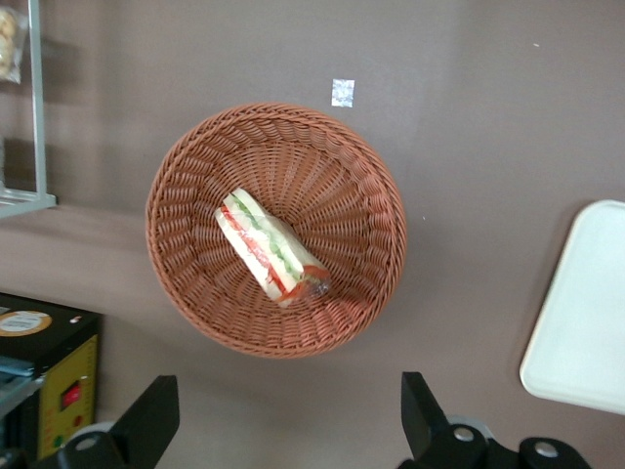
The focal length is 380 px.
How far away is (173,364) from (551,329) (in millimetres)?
513

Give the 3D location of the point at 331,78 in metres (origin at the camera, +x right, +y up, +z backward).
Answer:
(0.018, 0.183, -0.429)

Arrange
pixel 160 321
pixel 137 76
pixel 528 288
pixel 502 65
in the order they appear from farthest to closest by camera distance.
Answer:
pixel 160 321 → pixel 528 288 → pixel 137 76 → pixel 502 65

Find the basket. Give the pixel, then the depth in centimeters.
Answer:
[196, 147], 40.4 centimeters

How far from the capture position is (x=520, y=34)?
0.405 meters

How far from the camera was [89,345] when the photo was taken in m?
0.506

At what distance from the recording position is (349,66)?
42.5 cm

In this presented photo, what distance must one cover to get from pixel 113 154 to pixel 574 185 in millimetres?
556

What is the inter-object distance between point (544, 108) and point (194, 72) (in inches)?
15.74

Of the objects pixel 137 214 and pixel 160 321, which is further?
pixel 160 321

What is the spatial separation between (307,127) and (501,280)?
306mm

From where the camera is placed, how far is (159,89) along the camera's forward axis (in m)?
0.444

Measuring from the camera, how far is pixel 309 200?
454mm

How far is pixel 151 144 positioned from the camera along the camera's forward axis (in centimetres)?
46.1

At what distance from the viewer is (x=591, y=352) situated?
488 mm

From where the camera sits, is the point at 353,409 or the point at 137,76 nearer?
the point at 137,76

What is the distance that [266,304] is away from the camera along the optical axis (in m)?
0.491

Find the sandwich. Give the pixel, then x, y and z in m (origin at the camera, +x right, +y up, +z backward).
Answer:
(270, 249), at (-0.045, -0.010, -0.388)

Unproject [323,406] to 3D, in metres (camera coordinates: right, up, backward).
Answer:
(0.012, -0.239, -0.541)
